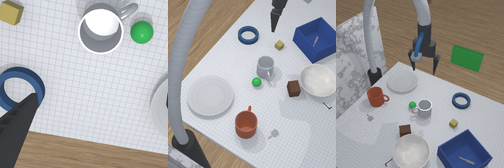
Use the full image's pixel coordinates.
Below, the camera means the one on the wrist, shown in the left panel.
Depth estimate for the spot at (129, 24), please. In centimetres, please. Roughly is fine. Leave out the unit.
44
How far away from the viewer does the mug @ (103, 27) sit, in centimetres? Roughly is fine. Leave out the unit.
44
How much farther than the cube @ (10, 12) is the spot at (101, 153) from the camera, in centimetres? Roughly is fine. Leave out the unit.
111
